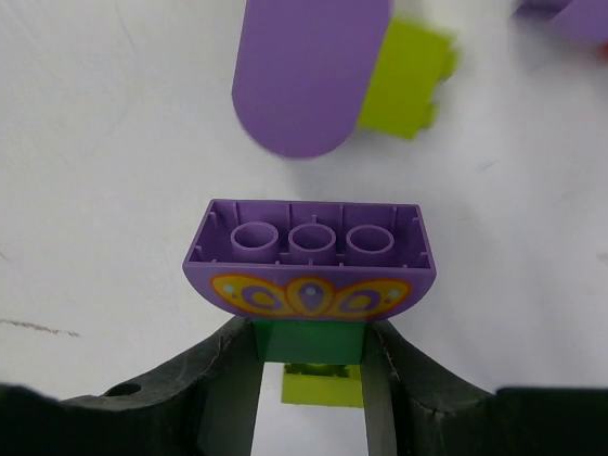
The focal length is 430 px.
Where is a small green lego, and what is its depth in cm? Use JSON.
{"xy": [418, 57], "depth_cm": 11.9}
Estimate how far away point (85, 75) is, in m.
0.15
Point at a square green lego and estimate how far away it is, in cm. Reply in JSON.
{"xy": [283, 341], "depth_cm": 12.9}
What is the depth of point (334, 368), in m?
0.19
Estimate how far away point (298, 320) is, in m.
0.12
